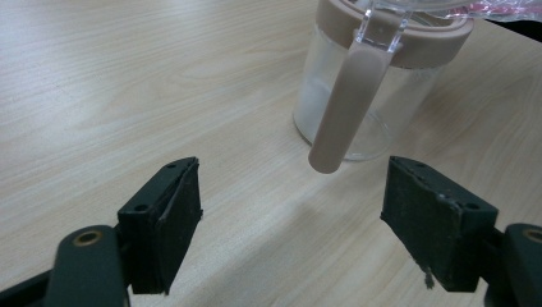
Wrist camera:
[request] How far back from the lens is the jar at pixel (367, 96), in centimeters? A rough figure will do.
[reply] 12cm
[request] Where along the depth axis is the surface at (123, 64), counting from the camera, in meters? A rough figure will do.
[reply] 0.23m
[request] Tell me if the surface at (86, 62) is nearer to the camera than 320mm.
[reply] yes
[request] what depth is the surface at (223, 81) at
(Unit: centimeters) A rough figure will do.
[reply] 24cm
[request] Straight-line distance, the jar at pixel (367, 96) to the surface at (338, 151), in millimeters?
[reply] 33mm
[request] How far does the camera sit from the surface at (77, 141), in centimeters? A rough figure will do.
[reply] 18cm
